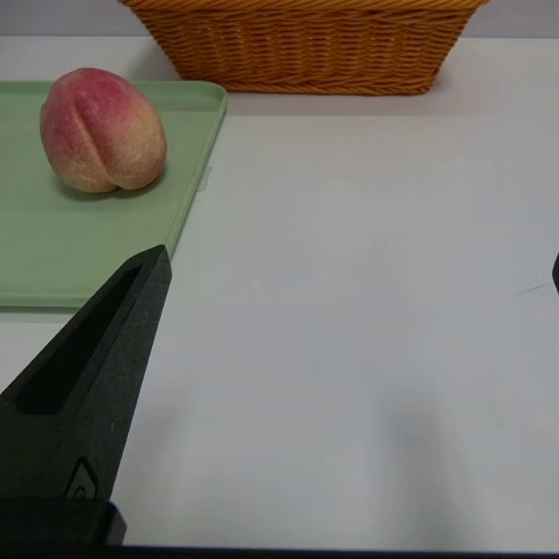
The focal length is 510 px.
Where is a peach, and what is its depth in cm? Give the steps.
Location: (101, 131)
Endpoints: (96, 69), (109, 191)
Size in pixels = √((109 - 96)² + (191 - 69)²) = 123 px
Actual size ≈ 7.2 cm
Distance from the camera = focal length · actual size / size in pixels = 510 · 7.2 / 123 = 29.9 cm
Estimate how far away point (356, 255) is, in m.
0.288
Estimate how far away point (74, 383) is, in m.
0.084
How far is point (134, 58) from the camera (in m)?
0.519
